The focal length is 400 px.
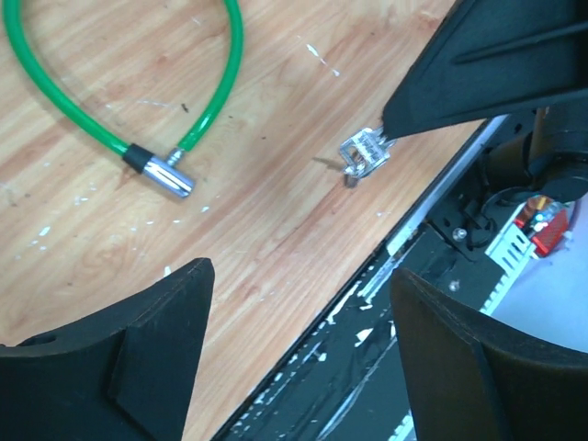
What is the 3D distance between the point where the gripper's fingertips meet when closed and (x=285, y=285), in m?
0.208

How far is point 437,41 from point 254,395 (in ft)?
0.988

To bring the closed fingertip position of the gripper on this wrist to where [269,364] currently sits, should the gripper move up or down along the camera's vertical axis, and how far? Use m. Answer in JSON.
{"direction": "down", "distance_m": 0.104}

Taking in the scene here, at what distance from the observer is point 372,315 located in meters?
0.369

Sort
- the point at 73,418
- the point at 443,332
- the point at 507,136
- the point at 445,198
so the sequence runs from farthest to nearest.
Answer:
the point at 507,136 > the point at 445,198 > the point at 443,332 > the point at 73,418

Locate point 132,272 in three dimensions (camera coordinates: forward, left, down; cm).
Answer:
(32.6, 13.2, 4.2)

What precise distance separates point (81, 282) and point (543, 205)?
0.470 m

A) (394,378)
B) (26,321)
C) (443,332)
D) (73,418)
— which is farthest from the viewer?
(394,378)

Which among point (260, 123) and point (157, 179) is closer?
point (157, 179)

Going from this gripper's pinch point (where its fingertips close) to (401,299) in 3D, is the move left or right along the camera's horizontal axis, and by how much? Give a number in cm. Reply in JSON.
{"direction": "right", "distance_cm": 3.3}

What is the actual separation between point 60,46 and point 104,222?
15.6cm

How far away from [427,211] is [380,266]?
0.077 metres

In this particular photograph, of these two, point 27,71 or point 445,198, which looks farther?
point 445,198

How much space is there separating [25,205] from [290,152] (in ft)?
0.733

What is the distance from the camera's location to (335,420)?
344mm

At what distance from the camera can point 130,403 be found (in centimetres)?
8.1

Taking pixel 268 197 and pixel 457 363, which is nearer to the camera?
pixel 457 363

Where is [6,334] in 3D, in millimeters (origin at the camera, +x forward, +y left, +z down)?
(299, 216, 86)

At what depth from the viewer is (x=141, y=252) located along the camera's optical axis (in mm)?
330

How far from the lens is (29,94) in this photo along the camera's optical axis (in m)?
0.328

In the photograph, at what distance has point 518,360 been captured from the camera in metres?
0.062

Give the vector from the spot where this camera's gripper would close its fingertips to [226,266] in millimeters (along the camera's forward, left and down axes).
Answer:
(195, 61, 20)

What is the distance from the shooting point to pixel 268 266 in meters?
0.353

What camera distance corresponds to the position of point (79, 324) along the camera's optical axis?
84mm

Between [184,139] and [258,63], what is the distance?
112 millimetres

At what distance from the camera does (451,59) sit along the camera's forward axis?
5.94 inches

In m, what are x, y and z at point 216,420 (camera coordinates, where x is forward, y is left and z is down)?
(0.324, 0.064, 0.164)
